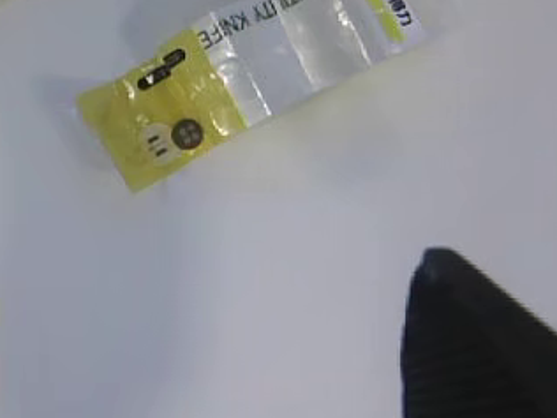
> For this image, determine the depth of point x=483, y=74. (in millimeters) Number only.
305
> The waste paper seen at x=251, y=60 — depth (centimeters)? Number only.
27
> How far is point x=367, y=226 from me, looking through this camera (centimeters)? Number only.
31
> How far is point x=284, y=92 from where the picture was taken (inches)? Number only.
11
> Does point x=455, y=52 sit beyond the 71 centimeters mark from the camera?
No
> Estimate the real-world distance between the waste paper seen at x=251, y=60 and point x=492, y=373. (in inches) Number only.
8
